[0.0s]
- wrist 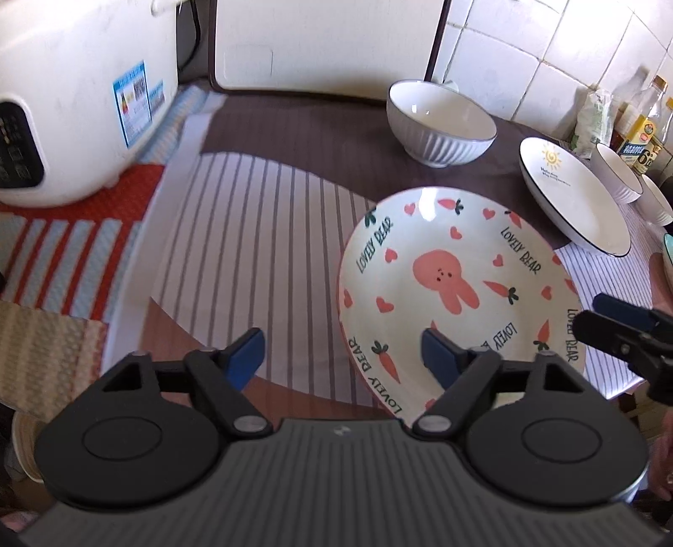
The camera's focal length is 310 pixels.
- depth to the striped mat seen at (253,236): 233 mm
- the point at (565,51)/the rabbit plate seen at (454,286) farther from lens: the point at (565,51)
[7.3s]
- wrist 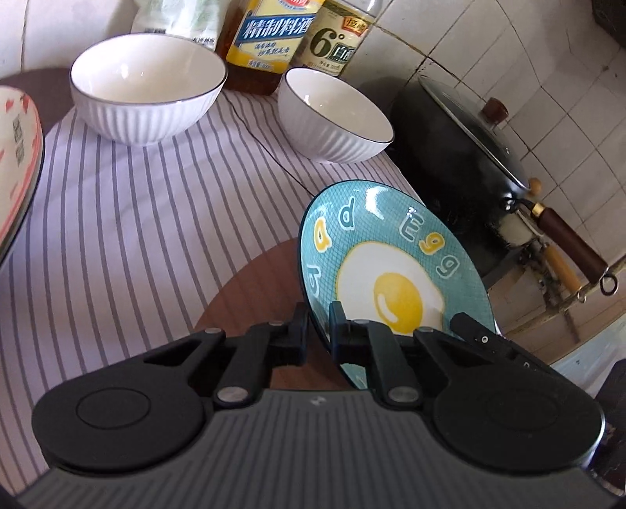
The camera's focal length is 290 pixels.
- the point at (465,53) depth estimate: 455 mm
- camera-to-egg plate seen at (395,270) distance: 235 mm
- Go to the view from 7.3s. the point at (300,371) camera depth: 158 mm
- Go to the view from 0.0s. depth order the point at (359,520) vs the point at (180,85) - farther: the point at (180,85)
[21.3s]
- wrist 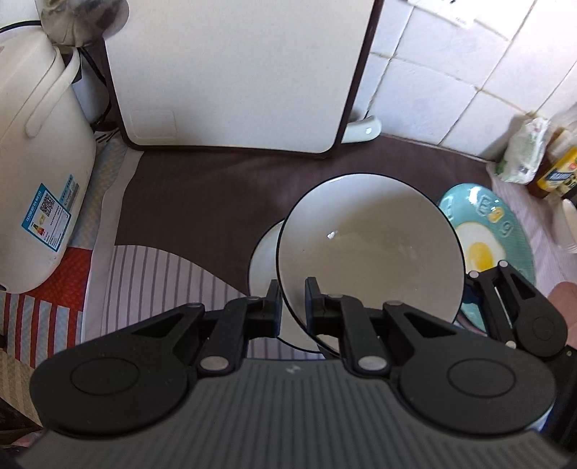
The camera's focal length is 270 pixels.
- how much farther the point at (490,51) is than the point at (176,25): 40 mm
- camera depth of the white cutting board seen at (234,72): 233 mm
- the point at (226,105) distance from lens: 267 mm
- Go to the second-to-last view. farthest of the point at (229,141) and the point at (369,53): the point at (369,53)
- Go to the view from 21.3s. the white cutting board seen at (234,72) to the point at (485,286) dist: 285 mm
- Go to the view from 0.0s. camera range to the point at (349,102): 365 mm
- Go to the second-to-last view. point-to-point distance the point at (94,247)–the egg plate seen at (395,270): 219 mm
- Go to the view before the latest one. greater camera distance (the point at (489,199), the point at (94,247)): the point at (489,199)
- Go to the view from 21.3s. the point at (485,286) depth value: 149 mm
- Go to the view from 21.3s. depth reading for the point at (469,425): 34 mm
